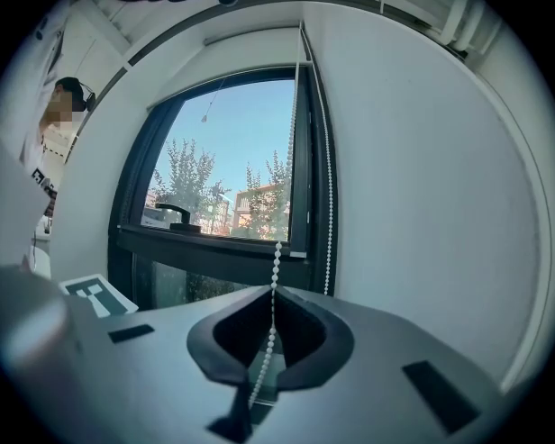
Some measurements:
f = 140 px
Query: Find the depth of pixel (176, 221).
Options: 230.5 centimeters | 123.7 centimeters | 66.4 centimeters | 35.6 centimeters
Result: 35.6 centimeters
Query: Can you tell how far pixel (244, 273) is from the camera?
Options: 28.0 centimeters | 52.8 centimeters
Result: 28.0 centimeters
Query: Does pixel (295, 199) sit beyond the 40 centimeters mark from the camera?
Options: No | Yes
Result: No
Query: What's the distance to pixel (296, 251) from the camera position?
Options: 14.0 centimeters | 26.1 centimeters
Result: 26.1 centimeters
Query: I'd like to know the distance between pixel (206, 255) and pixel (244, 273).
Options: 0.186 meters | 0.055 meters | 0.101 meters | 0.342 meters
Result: 0.101 meters
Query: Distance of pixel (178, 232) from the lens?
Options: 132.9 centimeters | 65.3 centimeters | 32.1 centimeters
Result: 32.1 centimeters
